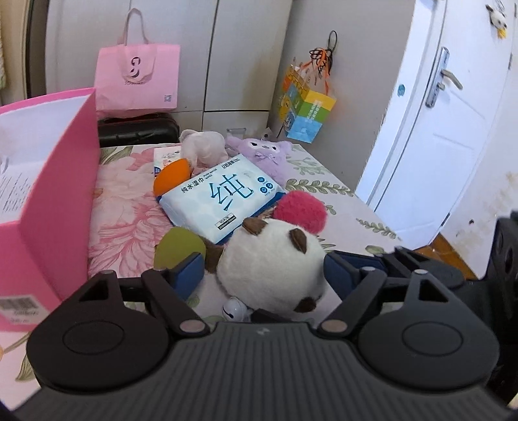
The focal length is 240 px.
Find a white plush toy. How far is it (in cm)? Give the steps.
Location: (202, 148)
Edge pixels: (181, 156), (223, 137)
Apparent size = √((223 - 181)² + (156 - 137)²) = 46 px
Actual size ≈ 6.0 cm
Distance from the camera = focal length × actual size / apparent size = 240 × 6.0 / 46 = 31.3 cm
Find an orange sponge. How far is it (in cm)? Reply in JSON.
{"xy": [177, 173], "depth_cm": 24.5}
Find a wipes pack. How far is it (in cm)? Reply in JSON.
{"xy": [213, 202], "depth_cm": 23.7}
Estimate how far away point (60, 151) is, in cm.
12.6
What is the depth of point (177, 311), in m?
0.07
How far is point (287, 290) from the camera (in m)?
0.15
